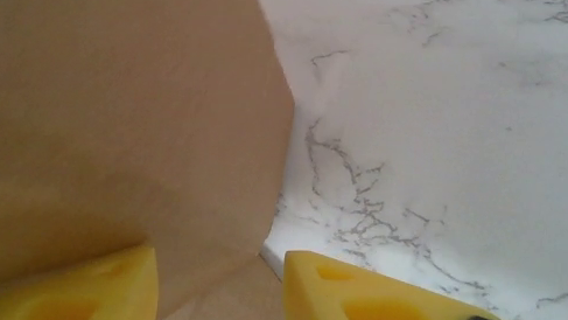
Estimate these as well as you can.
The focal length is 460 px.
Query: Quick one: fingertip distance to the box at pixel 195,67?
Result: 4.2 cm
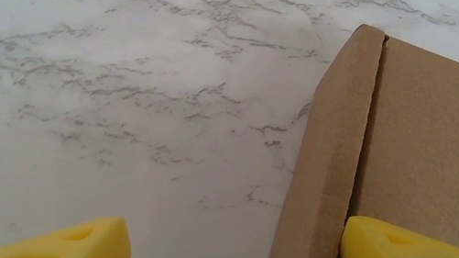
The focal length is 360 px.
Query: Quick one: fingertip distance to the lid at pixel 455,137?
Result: 7.7 cm
